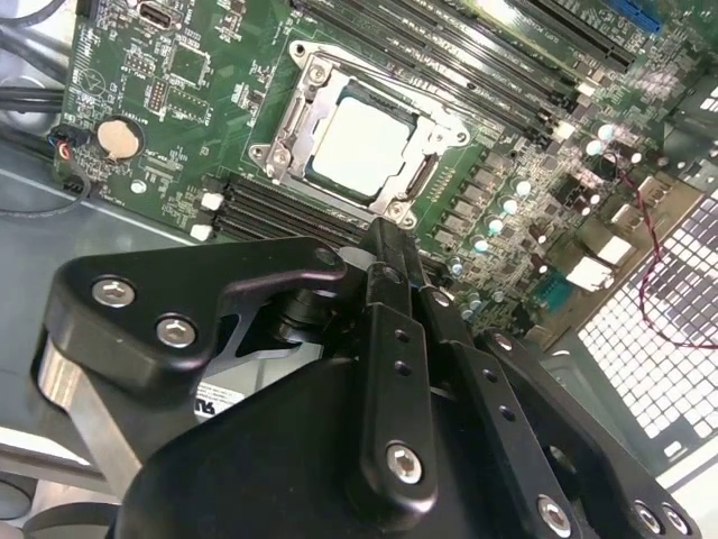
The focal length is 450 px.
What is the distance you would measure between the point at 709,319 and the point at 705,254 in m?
0.034

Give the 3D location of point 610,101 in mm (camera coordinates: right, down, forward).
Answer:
(135, -88, 234)

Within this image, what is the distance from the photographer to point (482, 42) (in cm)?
21.5

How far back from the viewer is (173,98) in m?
0.224

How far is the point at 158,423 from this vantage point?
6.7 centimetres

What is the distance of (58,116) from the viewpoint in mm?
240

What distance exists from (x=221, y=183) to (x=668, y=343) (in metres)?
0.238

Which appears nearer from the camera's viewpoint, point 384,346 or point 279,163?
point 384,346

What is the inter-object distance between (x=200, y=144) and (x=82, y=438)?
19.0 cm

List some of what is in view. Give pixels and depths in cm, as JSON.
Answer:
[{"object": "cpu", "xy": [361, 149], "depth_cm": 23.3}]

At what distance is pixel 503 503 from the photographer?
0.217ft

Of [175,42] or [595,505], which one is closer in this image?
[595,505]

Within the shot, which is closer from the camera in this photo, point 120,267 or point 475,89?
point 120,267

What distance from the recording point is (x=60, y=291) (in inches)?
2.68

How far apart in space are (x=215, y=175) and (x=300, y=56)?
79mm

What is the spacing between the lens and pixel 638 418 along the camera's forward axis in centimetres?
21.6

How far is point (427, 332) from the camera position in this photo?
4.38 inches

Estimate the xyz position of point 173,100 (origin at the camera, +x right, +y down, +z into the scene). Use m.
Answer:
(-0.094, -0.085, 0.224)
